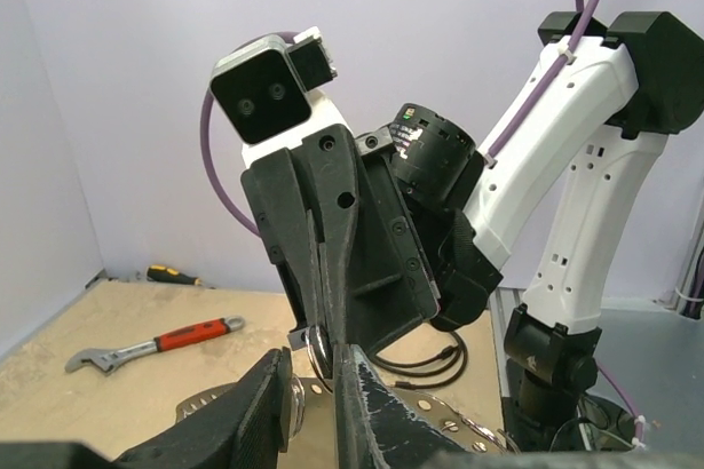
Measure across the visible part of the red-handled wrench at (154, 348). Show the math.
Physical size ≈ 24.8 cm
Opposite edges: (65, 369), (239, 329)
Size in pixels = √((239 - 65)² + (369 - 329)²) = 179 px
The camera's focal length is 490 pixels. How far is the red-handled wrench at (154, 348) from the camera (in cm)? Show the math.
Distance = focal length × physical size / size in pixels = 490 × 24.8 / 179 = 67.9 cm
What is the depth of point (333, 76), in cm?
25.6
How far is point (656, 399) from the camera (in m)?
0.596
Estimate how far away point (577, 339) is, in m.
0.479
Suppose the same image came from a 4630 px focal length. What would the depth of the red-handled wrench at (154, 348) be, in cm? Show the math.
Distance = focal length × physical size / size in pixels = 4630 × 24.8 / 179 = 641.5 cm
